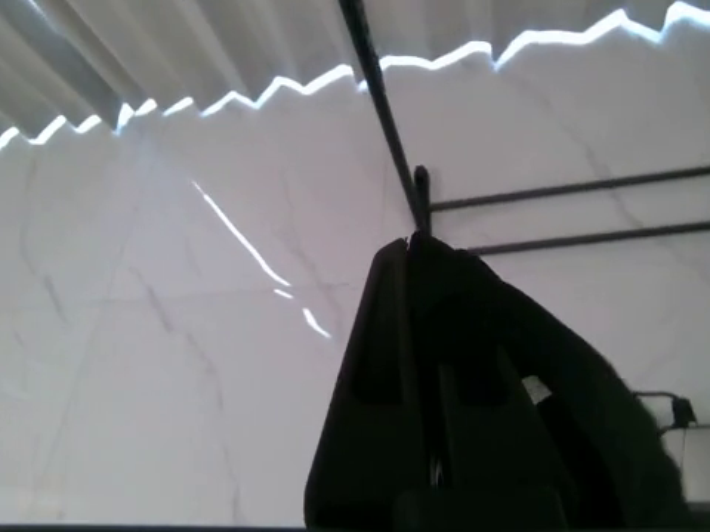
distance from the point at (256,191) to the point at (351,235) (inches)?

Approximately 13.7in.

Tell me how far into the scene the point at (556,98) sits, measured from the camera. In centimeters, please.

Approximately 126.9cm.

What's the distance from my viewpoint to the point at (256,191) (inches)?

Approximately 55.1in.

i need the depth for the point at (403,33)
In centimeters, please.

Approximately 139.8cm.

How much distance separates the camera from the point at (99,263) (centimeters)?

Approximately 141.8cm.

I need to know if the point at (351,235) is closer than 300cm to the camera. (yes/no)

Yes.

